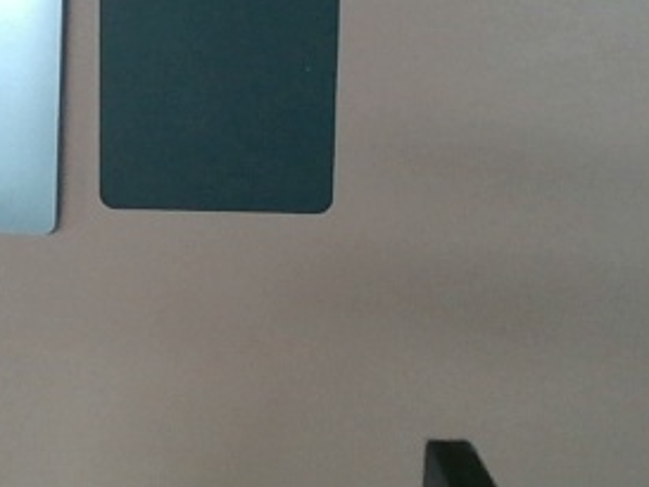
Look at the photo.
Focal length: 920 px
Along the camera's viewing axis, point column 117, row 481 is 0.697 m out.
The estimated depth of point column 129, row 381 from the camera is 0.677 m.
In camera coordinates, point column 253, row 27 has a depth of 0.616 m.
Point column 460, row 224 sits 0.669 m from the camera.
